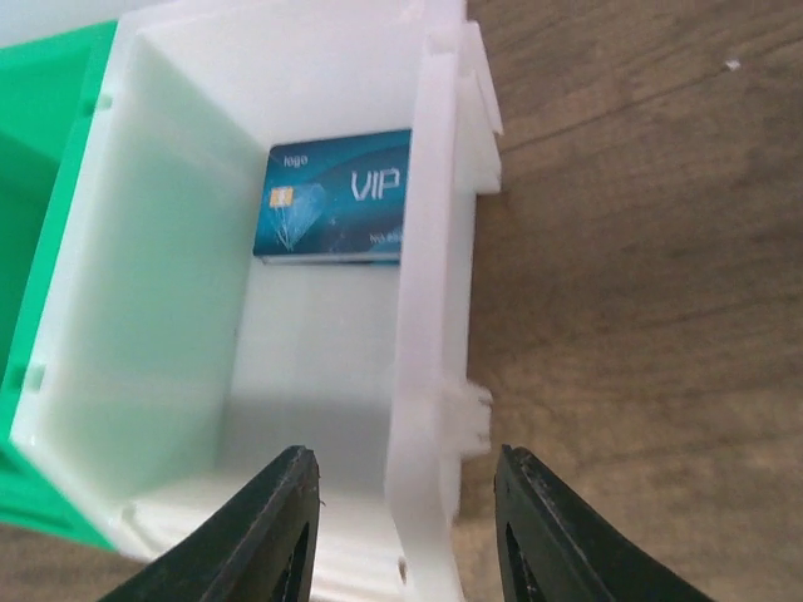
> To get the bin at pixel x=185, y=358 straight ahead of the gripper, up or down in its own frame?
Down.
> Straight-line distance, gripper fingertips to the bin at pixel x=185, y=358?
12.6 centimeters.
